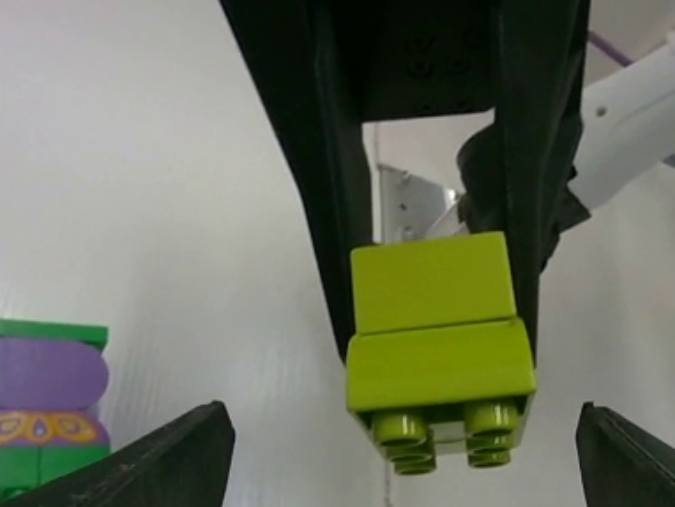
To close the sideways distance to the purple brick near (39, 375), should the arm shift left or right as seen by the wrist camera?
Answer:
left
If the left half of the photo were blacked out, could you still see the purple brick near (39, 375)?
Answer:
no
